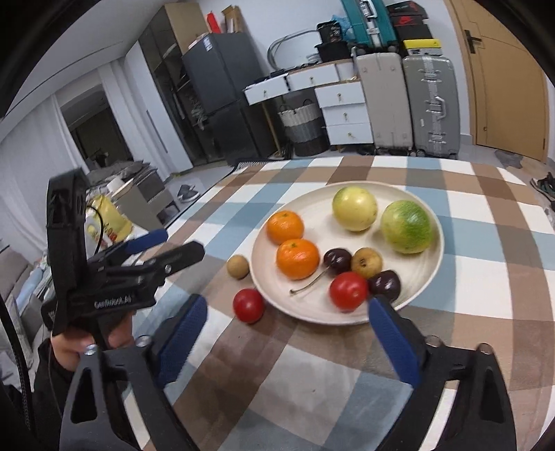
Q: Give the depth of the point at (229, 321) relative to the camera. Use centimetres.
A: 20.9
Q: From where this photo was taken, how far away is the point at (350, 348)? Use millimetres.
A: 153
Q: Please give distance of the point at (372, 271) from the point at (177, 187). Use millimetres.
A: 3140
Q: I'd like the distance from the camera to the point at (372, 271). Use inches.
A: 6.9
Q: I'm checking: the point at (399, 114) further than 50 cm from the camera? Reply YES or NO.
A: YES
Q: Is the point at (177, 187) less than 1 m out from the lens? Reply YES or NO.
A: NO
